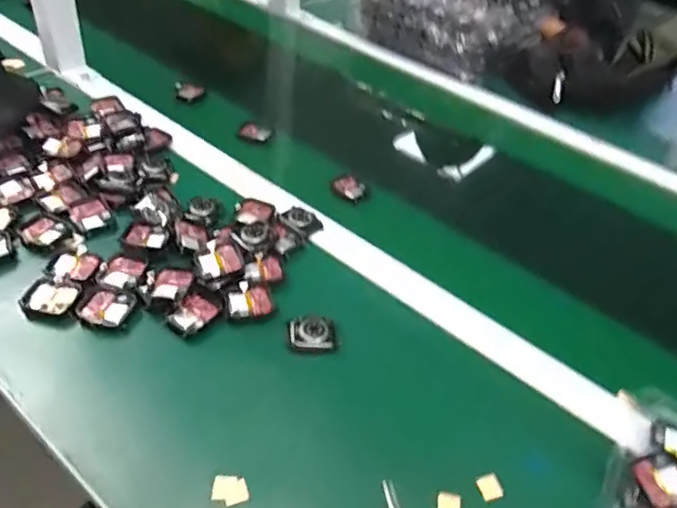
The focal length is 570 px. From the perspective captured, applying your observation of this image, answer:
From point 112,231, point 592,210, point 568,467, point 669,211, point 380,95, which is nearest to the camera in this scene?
point 568,467

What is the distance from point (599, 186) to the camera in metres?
0.876

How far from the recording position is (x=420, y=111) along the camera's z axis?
102.3 centimetres

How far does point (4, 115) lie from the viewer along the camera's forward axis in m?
0.589

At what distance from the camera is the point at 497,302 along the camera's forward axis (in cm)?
64.2

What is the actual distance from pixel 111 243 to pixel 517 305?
16.87 inches

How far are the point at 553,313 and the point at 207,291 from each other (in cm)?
36.3

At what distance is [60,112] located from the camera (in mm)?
703

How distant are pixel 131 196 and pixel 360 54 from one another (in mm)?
581

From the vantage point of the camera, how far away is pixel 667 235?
0.837 metres

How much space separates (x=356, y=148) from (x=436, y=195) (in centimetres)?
18.8

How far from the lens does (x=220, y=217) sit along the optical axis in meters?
0.595

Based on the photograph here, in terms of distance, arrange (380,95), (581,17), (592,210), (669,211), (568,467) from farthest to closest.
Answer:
1. (581,17)
2. (380,95)
3. (592,210)
4. (669,211)
5. (568,467)

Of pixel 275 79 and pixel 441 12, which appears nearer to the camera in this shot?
pixel 441 12

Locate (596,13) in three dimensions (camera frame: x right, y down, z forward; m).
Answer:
(0.543, -0.504, 1.199)

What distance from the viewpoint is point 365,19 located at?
3.323 ft

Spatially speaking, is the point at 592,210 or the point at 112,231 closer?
the point at 112,231

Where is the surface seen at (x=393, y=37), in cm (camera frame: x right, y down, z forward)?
(9.8, -38.8, 102.1)

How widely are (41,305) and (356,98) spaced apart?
0.745 m

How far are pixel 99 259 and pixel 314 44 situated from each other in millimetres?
669

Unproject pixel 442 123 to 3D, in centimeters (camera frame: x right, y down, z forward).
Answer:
(18.5, -23.4, 101.8)

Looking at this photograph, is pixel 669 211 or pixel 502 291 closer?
pixel 502 291

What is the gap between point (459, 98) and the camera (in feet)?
3.188
